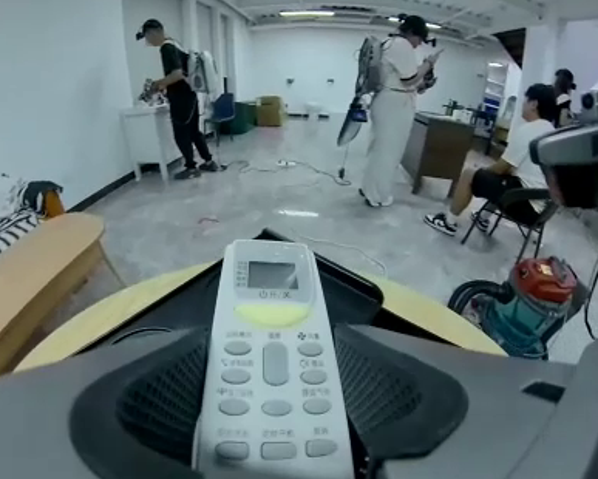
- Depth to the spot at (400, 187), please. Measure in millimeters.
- I'd say 2417 millimeters.
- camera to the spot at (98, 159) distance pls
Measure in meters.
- 1.738 meters or so.
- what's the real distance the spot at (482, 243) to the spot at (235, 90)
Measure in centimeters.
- Looks like 539.8 centimeters.
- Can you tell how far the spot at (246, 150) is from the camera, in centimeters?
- That's 323.2 centimeters.
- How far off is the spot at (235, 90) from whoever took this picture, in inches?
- It's about 181.9 inches away.
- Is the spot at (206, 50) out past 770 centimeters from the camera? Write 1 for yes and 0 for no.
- 0
